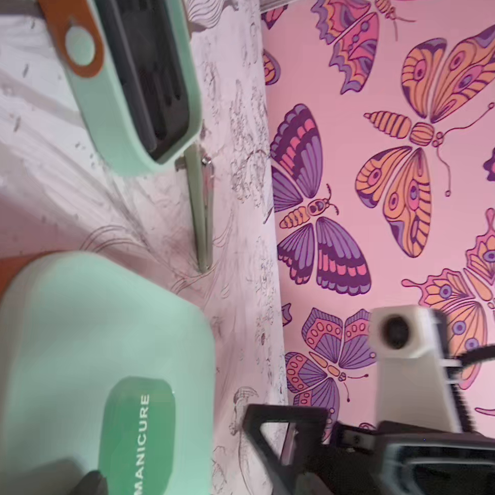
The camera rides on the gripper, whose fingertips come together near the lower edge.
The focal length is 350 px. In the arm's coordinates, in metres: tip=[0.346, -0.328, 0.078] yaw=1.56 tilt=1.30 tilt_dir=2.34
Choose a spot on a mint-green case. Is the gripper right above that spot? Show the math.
Mint-green case: pixel (95, 338)
Spot straight below the gripper: (35, 477)
Error right in the picture ~ -0.013 m (measured in the arm's xy plane; from this camera angle, the point appears right of the landing spot)
Error up in the picture ~ 0.040 m
Picture right, in the arm's axes = (cos(yaw), sin(yaw)) = (cos(1.56), sin(1.56)) = (0.011, 1.000)
Picture up, in the arm's axes = (-sin(yaw), cos(yaw)) = (-1.000, 0.011)
Move = error right * picture right + error up * picture up = -0.013 * (0.011, 1.000) + 0.040 * (-1.000, 0.011) = (-0.040, -0.013) m
Goal = tip + move = (0.346, -0.328) + (-0.040, -0.013) = (0.306, -0.341) m
Length of the move = sqrt((-0.040)**2 + (-0.013)**2) = 0.042 m
Lined up (within 0.02 m)? 0.042 >= 0.02, so no
